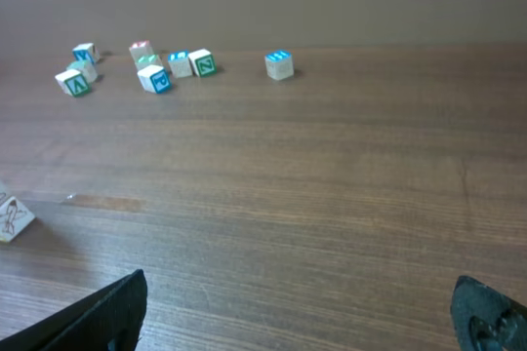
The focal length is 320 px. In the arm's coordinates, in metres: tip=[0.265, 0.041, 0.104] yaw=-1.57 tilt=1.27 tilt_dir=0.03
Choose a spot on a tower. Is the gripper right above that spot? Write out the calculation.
Tower: at (9, 216)
Going straight down, the gripper lands: below the image
Offset right in the image ≈ -0.265 m
Offset up in the image ≈ 0.129 m
Image right, in the arm's axes = (cos(yaw), sin(yaw)) = (cos(-1.57), sin(-1.57)) = (0.001, -1.000)
Image up, in the arm's axes = (-sin(yaw), cos(yaw)) = (1.000, 0.001)
Move = offset right · image right + offset up · image up = -0.265 · (0.001, -1.000) + 0.129 · (1.000, 0.001) = (0.129, 0.265) m
Target = tip + move = (0.265, 0.041) + (0.129, 0.265) = (0.394, 0.306) m
Length of the move = √(0.129² + 0.265²) = 0.295 m
Lined up (within 0.02 m)? 0.295 ≥ 0.02, so no
